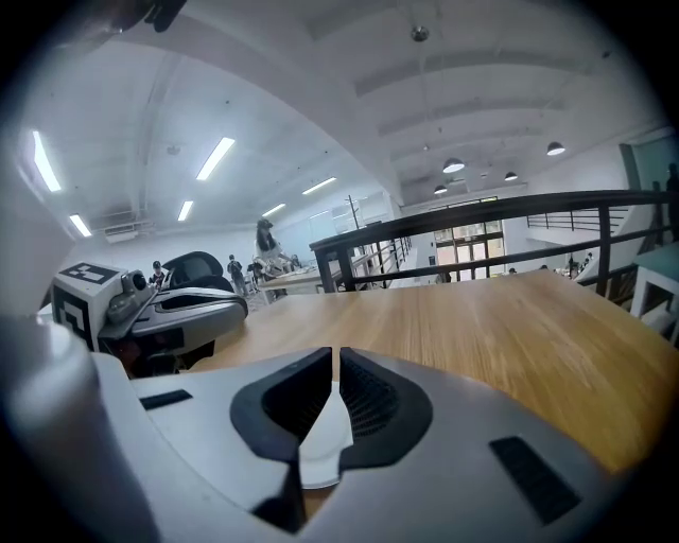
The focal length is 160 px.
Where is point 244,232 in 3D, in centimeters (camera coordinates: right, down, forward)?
(-369.0, -146.2, 575.9)

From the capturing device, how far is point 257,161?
331.3 cm

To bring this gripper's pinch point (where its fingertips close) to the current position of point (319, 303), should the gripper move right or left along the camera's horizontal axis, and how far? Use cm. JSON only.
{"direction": "left", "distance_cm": 6.6}

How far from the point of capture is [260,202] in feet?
17.58

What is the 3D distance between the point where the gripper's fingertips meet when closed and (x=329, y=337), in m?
0.30

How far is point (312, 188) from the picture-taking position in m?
4.51

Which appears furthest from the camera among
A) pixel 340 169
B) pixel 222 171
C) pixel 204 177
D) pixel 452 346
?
pixel 340 169

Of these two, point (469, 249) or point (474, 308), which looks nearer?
point (474, 308)

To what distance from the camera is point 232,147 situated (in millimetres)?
2549

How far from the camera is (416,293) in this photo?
50.5 centimetres

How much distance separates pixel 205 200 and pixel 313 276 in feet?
16.23

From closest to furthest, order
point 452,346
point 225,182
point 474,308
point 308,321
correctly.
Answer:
point 452,346
point 474,308
point 308,321
point 225,182

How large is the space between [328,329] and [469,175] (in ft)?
23.63

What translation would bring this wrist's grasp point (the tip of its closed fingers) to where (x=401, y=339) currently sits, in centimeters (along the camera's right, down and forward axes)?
(13.9, 9.2, 19.4)

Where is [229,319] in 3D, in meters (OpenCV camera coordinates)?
(-0.095, 0.045, 0.123)

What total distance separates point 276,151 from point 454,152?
539.8 cm

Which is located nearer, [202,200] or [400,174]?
[202,200]

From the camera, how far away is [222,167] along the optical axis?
2946mm

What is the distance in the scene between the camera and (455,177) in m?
4.71

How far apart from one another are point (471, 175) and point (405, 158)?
2676mm

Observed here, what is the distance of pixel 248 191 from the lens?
4417 mm

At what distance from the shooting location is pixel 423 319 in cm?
34.6

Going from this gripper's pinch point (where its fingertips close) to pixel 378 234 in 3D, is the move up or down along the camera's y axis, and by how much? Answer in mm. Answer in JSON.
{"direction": "up", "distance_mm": 204}

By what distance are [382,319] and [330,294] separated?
0.38 metres

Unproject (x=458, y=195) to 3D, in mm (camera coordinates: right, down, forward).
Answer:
(4789, -2918, 5091)

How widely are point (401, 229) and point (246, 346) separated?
699mm

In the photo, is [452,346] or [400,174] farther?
[400,174]
